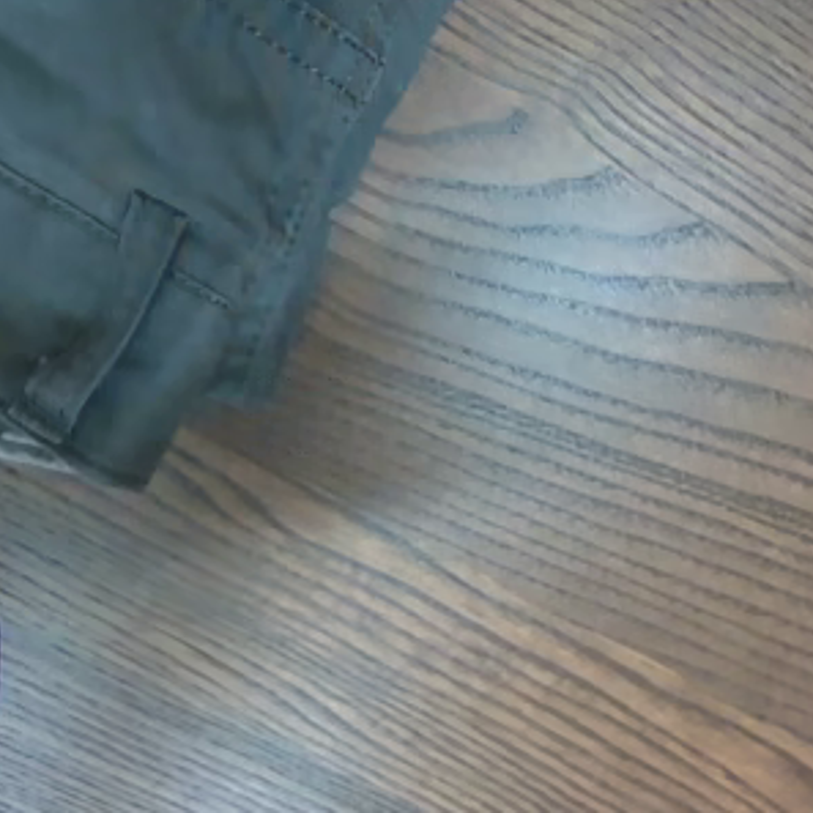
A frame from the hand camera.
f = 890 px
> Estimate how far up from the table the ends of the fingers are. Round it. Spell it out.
fifteen centimetres
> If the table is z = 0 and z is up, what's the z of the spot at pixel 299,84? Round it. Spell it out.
eight centimetres
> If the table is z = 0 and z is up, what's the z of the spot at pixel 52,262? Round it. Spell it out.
eight centimetres
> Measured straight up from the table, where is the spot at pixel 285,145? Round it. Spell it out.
eight centimetres
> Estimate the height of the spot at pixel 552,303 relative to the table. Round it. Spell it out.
zero centimetres
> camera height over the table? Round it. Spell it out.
twenty-four centimetres
